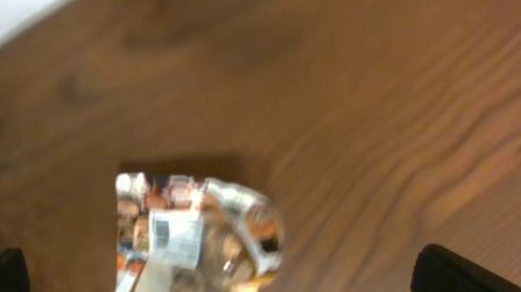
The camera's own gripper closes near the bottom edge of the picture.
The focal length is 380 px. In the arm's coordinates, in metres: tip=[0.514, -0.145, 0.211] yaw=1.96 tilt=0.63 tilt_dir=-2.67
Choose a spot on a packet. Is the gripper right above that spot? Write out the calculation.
Packet: pixel (201, 235)
Spot straight below the gripper: (234, 240)
Offset right in the picture ≈ -0.026 m
Offset up in the picture ≈ 0.003 m
Picture right, in the arm's axes = (cos(yaw), sin(yaw)) = (cos(1.96), sin(1.96)) = (-0.379, 0.925)
Picture up, in the arm's axes = (-sin(yaw), cos(yaw)) = (-0.925, -0.379)
Move = offset right · picture right + offset up · picture up = -0.026 · (-0.379, 0.925) + 0.003 · (-0.925, -0.379) = (0.007, -0.025) m
Goal = tip + move = (0.514, -0.145) + (0.007, -0.025) = (0.521, -0.170) m
Length of the move = √(0.007² + (-0.025)²) = 0.026 m
Lined up (within 0.02 m)? 0.026 ≥ 0.02, so no
